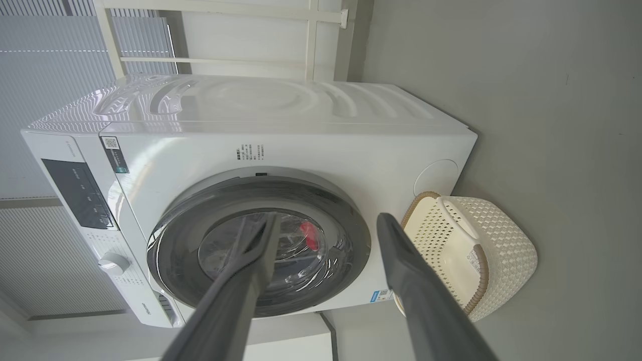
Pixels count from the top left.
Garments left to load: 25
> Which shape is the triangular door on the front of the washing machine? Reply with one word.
Round
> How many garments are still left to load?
There are 25 garments left to load.
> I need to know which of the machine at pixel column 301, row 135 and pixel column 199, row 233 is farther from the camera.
pixel column 199, row 233
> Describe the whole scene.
A white front-loading washing machine with a closed round door stands on a grey floor, and the view is turned on its side. A cream-coloured perforated basket sits in front of it, and something red shows through the door glass. Two dark gripper fingers reach in from the edge of the view.
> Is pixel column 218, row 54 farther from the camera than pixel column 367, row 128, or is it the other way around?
pixel column 218, row 54
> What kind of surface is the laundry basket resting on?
It is resting on a smooth, plain grey floor.
